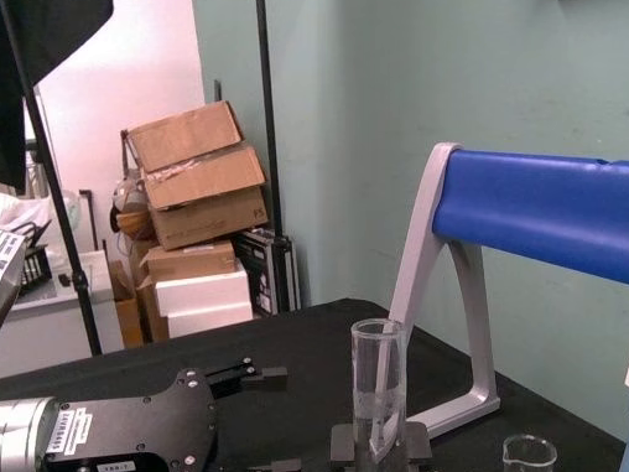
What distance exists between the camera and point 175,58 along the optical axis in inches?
98.52

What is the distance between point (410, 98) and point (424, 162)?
0.474 feet

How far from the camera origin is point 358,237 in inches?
54.07

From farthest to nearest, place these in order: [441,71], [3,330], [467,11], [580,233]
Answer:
[3,330], [441,71], [467,11], [580,233]

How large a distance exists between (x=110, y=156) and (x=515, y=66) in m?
2.117

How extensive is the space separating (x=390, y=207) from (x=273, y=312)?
28.85 inches

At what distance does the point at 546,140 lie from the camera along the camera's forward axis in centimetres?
77.2

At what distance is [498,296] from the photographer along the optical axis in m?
0.911

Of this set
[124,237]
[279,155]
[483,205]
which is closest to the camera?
[483,205]

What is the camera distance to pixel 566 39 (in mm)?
716

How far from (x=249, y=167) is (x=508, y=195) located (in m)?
1.532

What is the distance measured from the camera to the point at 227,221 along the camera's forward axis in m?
1.850

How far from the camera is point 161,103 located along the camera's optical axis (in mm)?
2516

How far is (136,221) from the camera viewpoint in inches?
82.09

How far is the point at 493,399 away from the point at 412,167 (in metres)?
0.693

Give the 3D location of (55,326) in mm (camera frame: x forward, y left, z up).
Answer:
(1149, 595, -209)

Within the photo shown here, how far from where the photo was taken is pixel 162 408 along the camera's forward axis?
0.319m

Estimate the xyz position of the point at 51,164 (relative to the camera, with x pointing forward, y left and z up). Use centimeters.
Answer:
(101.9, 52.4, 14.2)

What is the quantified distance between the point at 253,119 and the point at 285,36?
47.7 centimetres

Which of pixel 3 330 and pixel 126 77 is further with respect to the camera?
pixel 126 77

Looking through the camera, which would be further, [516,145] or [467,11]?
[467,11]

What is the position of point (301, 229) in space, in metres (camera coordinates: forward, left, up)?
(1.722, 0.043, 0.020)
